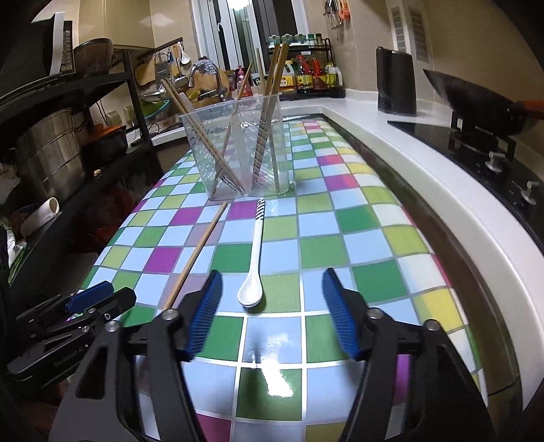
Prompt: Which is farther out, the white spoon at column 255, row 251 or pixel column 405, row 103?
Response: pixel column 405, row 103

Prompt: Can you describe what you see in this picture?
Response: A kitchen with a colourful tiled table holding a white spoon, a thin stick and a clear container of long sticks, with counters on both sides and black gripper fingers in front.

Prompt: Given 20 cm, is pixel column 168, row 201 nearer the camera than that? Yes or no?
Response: no

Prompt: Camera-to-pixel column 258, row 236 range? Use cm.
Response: 24.9 cm

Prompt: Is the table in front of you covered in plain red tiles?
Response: No, its tiles are a mix of colours, including green, purple, white and yellow.

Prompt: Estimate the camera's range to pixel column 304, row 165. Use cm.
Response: 39.6 cm

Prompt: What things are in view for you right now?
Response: Tiled table, spoon, sticks, clear container, wok, stove, pots, bottles, gripper fingers

